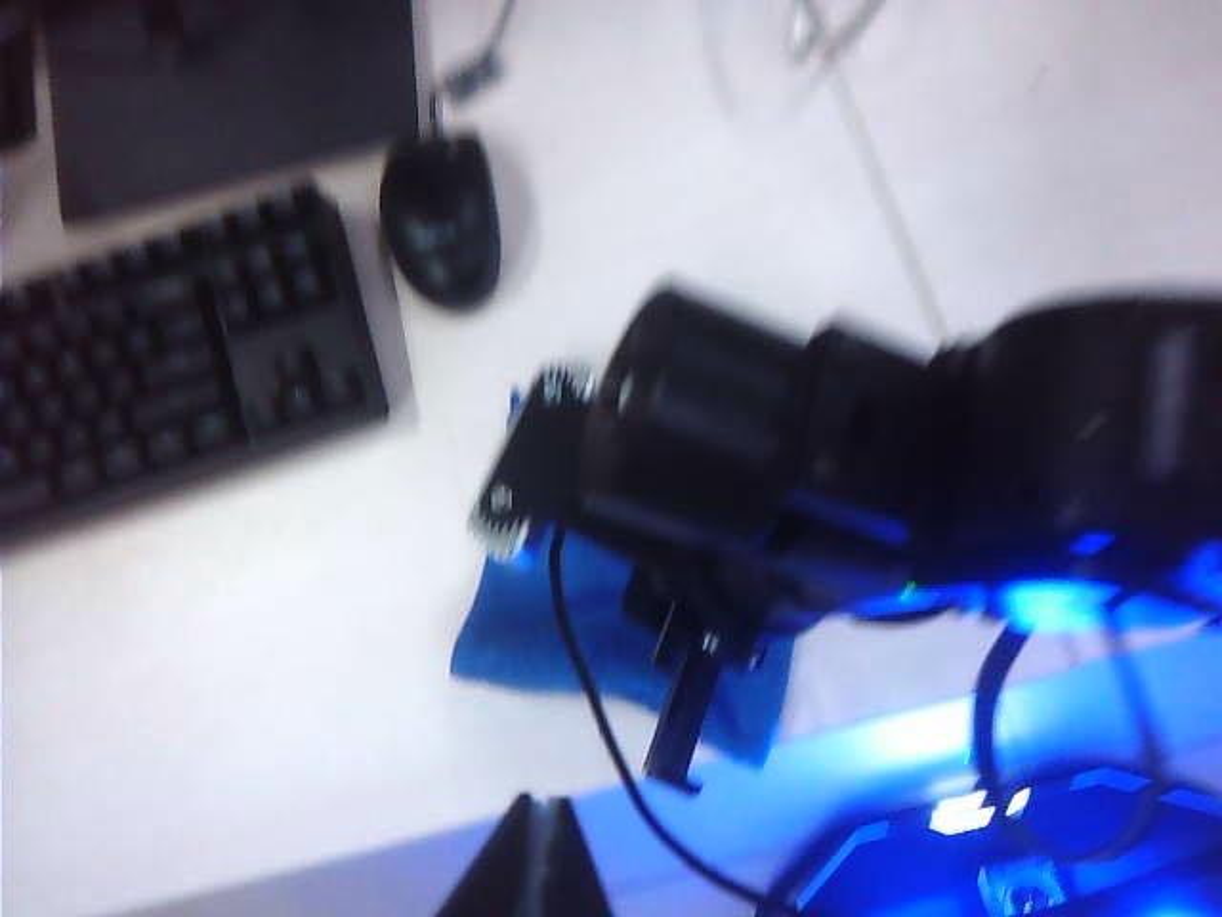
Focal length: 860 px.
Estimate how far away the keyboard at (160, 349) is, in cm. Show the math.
Physical size ≈ 13.0 cm
Edges: (126, 247), (203, 477)
Apparent size = √((203 - 126)² + (477 - 247)²) = 243 px
Distance = focal length · physical size / apparent size = 860 · 13.0 / 243 = 46.0 cm
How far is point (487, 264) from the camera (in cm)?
45.4
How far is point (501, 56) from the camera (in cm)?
51.6
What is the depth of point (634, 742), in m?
0.395
